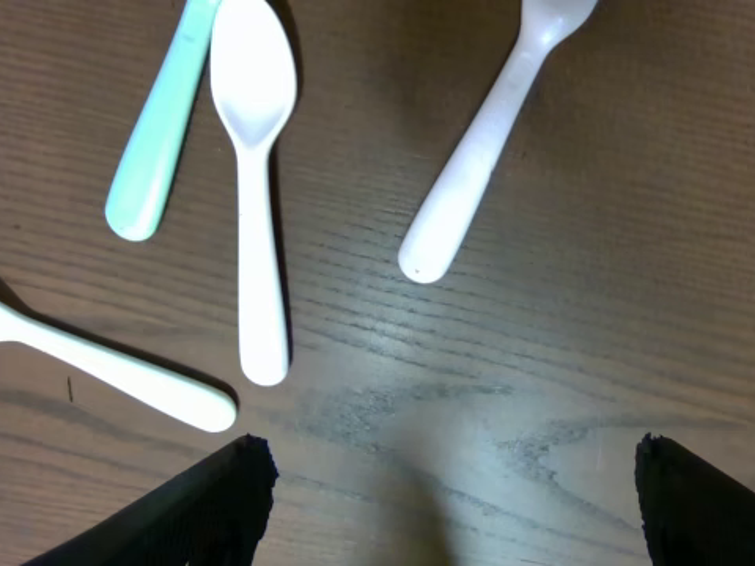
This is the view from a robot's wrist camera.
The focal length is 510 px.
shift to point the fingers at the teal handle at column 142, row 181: left: 12 centimetres, up: 2 centimetres
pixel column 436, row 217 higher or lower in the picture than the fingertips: higher
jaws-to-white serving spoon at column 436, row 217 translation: left: 0 centimetres, up: 0 centimetres, forward: 13 centimetres
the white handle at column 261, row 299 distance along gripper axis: 12 centimetres
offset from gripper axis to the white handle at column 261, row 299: left: 8 centimetres, down: 3 centimetres
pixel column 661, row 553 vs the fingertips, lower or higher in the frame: lower
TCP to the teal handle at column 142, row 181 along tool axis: 13 centimetres
